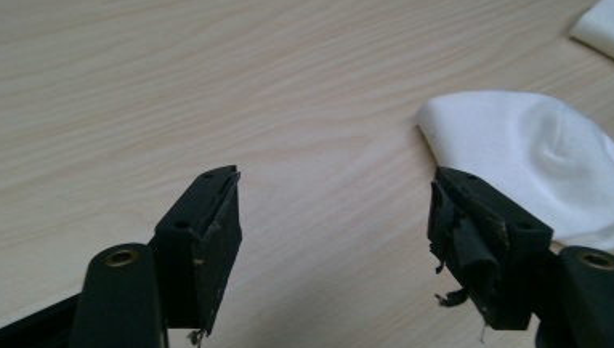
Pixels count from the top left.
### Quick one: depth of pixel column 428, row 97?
Estimated at 20.3 cm.

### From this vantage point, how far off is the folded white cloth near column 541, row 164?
16.4 cm.

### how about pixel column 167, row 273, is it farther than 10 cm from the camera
No.

